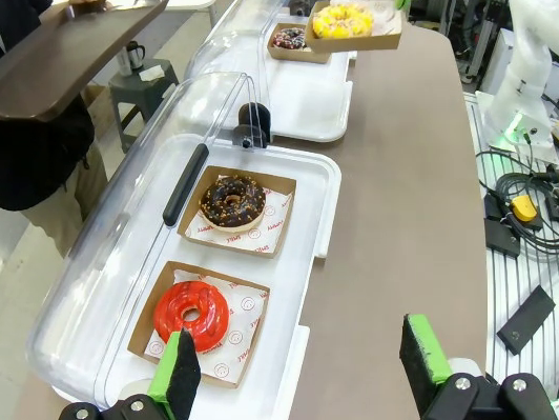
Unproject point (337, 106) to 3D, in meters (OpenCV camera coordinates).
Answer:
(0.112, -0.196, 0.701)

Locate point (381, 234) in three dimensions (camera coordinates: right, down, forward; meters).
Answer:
(0.151, 0.035, 0.546)

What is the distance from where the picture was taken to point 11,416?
3.499ft

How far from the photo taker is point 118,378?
0.398 meters

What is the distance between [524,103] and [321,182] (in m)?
0.622

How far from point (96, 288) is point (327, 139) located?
1.412 feet

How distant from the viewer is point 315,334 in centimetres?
45.9

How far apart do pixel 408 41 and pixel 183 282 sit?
0.811m

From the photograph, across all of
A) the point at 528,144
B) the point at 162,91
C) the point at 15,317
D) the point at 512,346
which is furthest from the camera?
the point at 162,91

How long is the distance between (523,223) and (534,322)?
8.91 inches

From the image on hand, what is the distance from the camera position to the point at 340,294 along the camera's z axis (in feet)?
1.610

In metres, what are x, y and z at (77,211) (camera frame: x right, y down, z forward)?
(-0.562, 0.001, 0.957)

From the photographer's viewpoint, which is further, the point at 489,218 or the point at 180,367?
the point at 489,218

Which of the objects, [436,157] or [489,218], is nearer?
[436,157]

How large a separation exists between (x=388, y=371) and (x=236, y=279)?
0.727 feet

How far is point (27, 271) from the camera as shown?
144.6cm

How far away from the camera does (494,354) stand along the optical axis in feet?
1.863

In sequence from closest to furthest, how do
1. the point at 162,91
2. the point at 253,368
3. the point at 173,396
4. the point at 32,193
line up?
the point at 173,396
the point at 253,368
the point at 32,193
the point at 162,91

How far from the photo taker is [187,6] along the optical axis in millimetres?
1068

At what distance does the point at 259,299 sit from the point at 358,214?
0.205m

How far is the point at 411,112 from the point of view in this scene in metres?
0.710

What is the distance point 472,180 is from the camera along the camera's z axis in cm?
61.0
